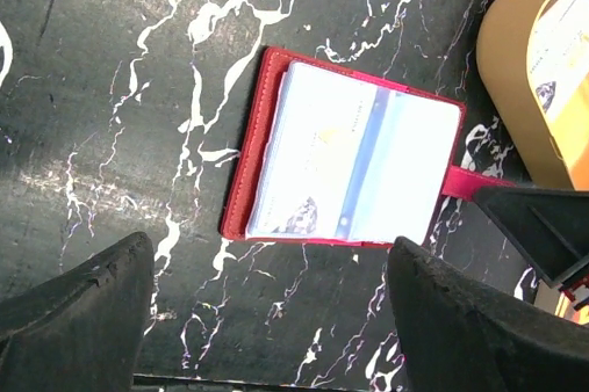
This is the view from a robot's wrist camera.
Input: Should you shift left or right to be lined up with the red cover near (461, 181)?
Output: right
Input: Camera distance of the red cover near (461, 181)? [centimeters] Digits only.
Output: 35.0
